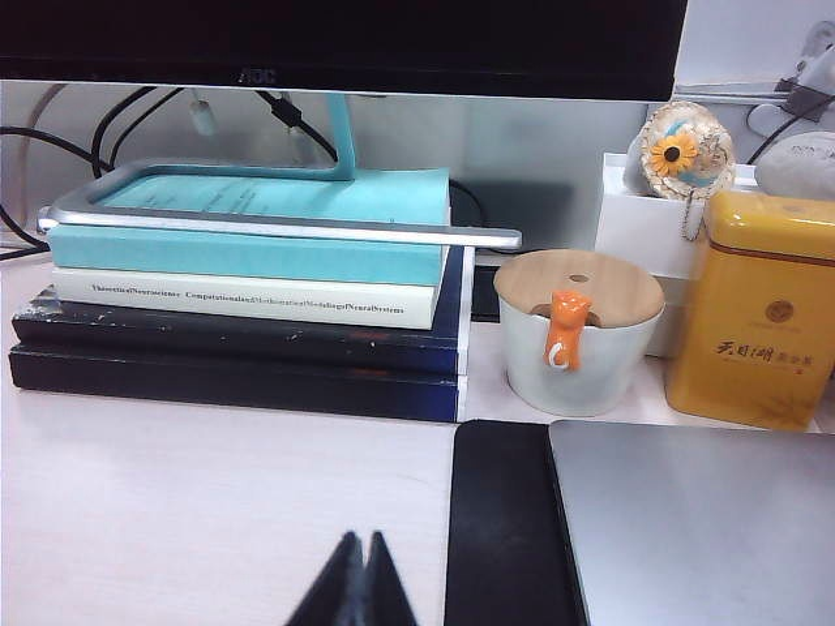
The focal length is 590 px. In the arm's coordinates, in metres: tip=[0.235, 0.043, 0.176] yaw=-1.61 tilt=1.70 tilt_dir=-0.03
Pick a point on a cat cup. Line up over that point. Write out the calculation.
Cat cup: at (574, 333)
Where the gripper would land: below the image
Error right in the image ≈ 0.086 m
Error up in the image ≈ 0.220 m
Image right, in the arm's axes = (cos(yaw), sin(yaw)) = (cos(-1.61), sin(-1.61)) = (-0.039, -0.999)
Image up, in the arm's axes = (-sin(yaw), cos(yaw)) = (0.999, -0.039)
Move = error right × image right + error up × image up = 0.086 × (-0.039, -0.999) + 0.220 × (0.999, -0.039) = (0.216, -0.094) m
Target = tip + move = (0.235, 0.043) + (0.216, -0.094) = (0.451, -0.051) m
Length of the move = √(0.216² + (-0.094)²) = 0.236 m
Lined up to begin with (within 0.02 m)? 0.236 ≥ 0.02, so no
